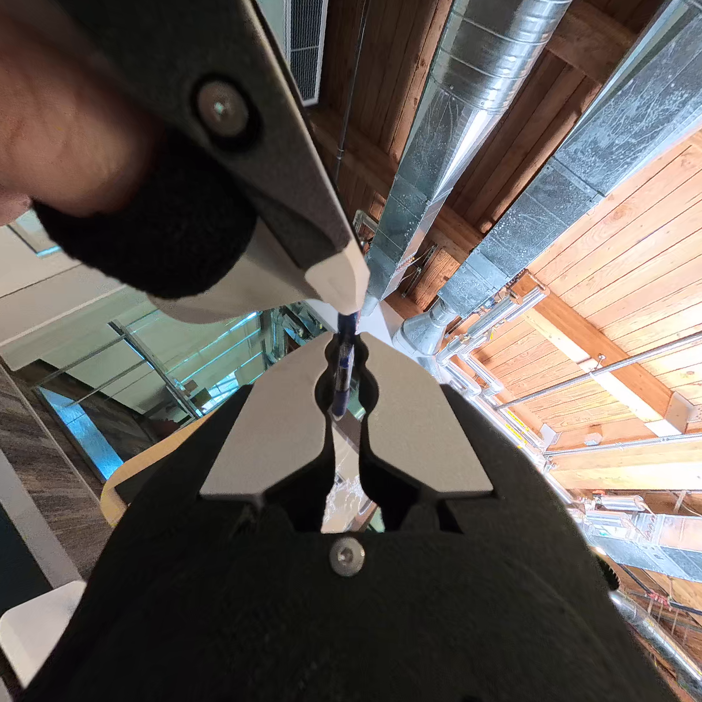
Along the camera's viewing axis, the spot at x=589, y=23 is 1.32 meters out.
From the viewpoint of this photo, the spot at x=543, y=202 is 1.55 meters away.
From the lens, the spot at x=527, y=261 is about 1.78 meters away.
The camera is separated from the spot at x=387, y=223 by 2.25 meters.
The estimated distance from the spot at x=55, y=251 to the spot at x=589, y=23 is 3.86 meters.
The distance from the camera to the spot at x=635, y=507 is 2.26 meters.
